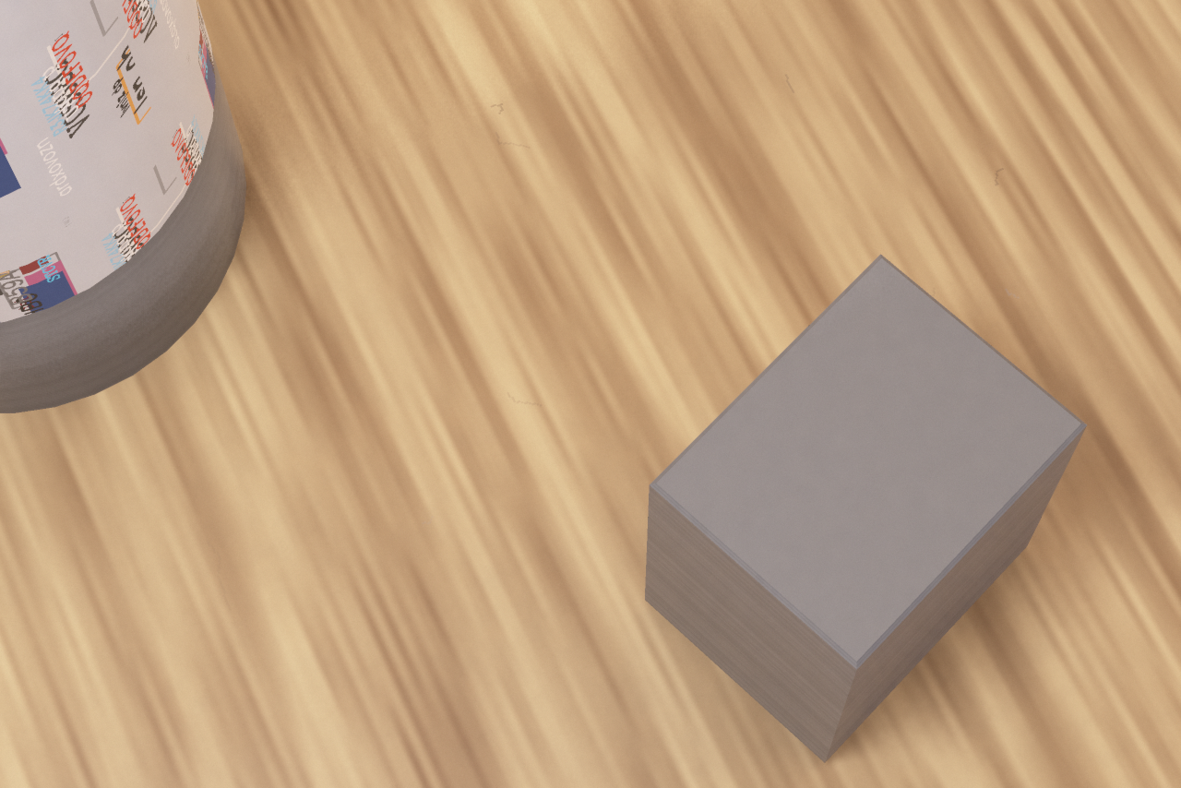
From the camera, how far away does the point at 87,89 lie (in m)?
0.374

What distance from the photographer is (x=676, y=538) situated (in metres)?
0.394

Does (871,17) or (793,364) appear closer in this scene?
(793,364)

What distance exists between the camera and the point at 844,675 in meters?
0.380

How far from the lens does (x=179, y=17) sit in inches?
15.74

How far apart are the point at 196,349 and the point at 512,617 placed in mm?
79

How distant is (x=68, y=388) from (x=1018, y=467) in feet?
0.578

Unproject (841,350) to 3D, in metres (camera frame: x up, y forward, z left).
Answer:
(0.007, 0.391, -0.040)

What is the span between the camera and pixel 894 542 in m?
0.379

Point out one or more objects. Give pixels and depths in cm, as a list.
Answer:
- block (853, 505): 38.1 cm

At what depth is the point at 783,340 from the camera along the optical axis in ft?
1.508

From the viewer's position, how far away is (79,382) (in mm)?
450

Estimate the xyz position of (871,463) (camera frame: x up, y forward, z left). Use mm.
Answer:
(-11, 384, -44)

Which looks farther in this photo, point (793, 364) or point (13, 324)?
point (13, 324)

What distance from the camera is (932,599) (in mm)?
386

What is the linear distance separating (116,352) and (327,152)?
2.35 inches

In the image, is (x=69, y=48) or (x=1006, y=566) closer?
(x=69, y=48)
